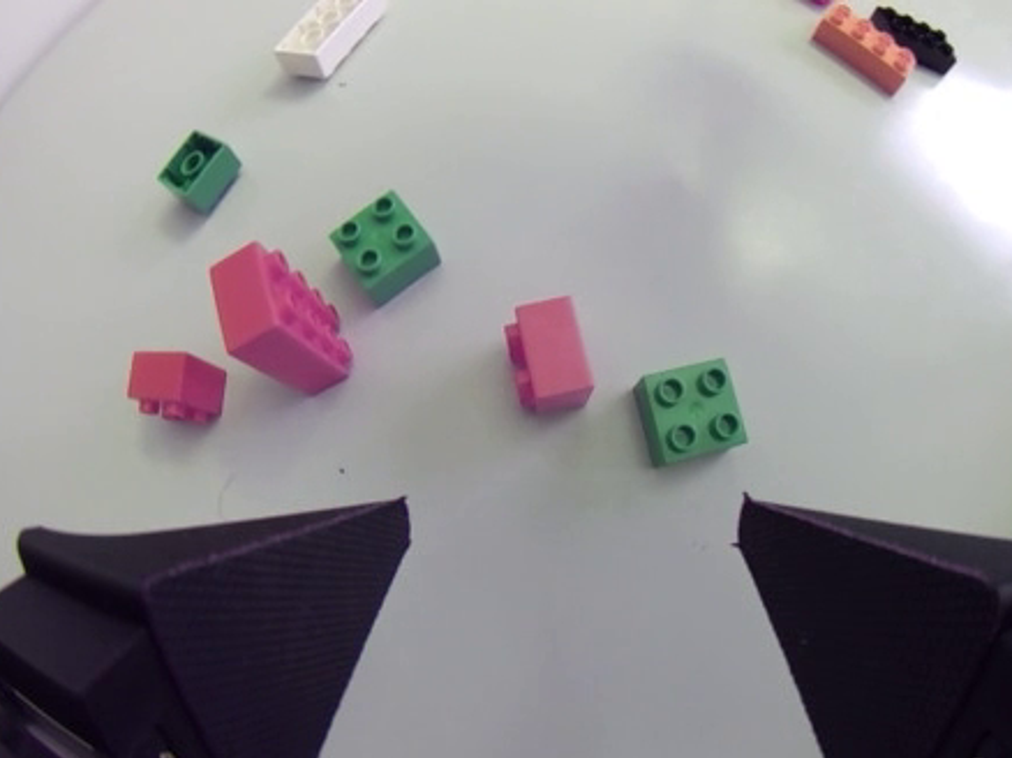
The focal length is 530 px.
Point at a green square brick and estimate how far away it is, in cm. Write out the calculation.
Pixel: (689, 414)
Opposite edges: (643, 424), (734, 399)
Apparent size = √((734 − 643)² + (424 − 399)²) = 94 px
Physical size ≈ 3.3 cm
Depth = focal length × physical size ÷ apparent size = 530 × 3.3 ÷ 94 = 18.6 cm
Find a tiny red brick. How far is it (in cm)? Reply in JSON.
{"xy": [174, 384], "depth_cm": 15.5}
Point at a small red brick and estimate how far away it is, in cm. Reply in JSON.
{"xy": [551, 354], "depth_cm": 16.4}
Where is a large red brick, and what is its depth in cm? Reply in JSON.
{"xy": [280, 317], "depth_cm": 13.4}
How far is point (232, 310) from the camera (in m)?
0.129
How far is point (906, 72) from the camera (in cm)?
22.8
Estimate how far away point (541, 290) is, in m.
0.202
